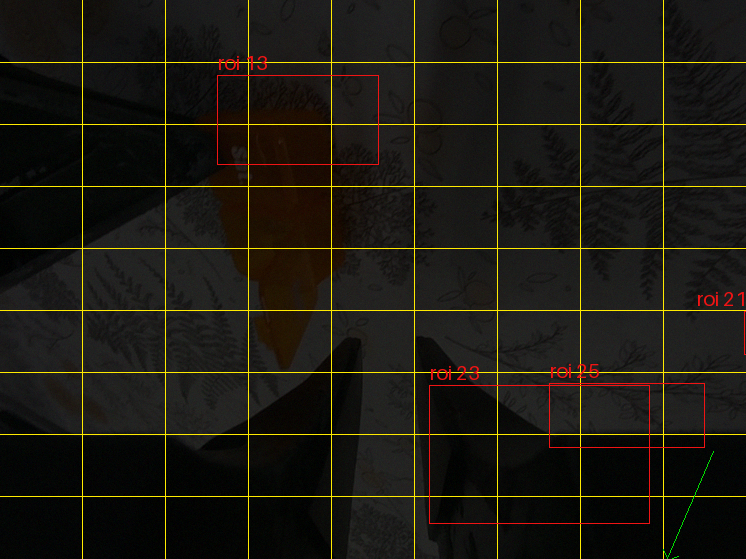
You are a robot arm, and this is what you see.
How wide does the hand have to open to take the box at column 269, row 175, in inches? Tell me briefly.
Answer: The estimated width of the box at column 269, row 175 is 1.6 inches.
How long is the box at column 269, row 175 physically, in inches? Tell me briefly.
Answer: Judging from the image, the box at column 269, row 175 is about 2.7 inches long.
